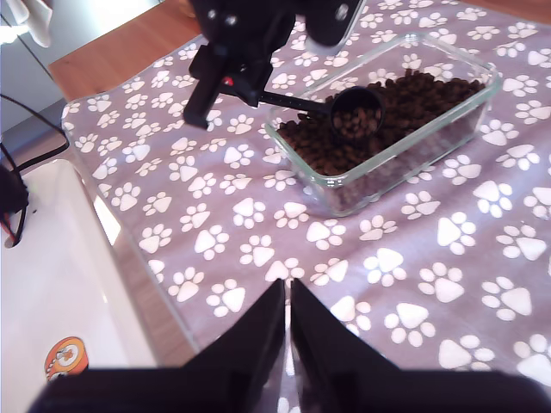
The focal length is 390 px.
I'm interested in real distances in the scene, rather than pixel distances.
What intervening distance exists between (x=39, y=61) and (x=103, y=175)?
1.772 m

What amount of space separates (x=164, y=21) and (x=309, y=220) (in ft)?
1.733

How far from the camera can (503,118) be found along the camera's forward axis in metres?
0.375

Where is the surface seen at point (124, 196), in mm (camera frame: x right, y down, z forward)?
(-173, -13, 431)

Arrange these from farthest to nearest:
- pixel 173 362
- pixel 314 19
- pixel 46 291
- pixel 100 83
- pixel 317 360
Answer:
pixel 100 83 > pixel 46 291 > pixel 173 362 > pixel 314 19 > pixel 317 360

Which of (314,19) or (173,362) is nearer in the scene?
(314,19)

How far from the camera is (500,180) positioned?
32.6 cm

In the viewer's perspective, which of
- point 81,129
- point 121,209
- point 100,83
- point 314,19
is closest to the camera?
point 314,19

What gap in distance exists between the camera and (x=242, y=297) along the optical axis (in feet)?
1.062

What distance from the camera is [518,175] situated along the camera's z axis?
326 millimetres

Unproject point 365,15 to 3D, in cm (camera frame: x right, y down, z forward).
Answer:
(11.6, -26.6, 54.0)

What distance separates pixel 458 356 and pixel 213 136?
1.101 feet

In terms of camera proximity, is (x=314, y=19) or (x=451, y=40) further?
(x=451, y=40)

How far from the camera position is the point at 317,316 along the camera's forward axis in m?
0.101

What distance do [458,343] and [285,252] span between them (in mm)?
148

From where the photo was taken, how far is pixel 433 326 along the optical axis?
275 millimetres

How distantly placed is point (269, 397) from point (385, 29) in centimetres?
51.9

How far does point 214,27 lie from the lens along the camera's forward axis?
25.9 cm

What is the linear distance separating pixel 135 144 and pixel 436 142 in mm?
342

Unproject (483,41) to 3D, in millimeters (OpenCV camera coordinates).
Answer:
(232, -192, 450)

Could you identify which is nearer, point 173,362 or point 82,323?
point 173,362

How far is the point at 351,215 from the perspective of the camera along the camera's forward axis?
1.135 ft

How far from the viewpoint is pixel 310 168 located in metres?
0.311
